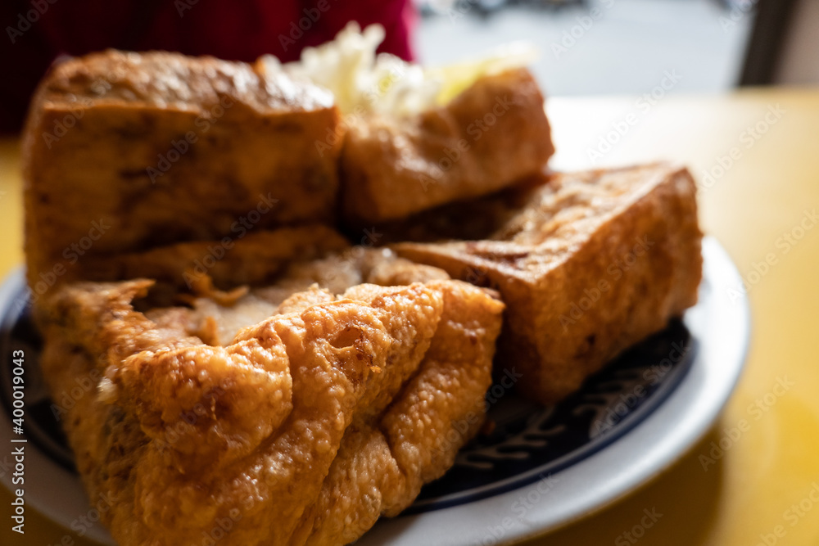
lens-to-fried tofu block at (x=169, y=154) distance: 16 centimeters.
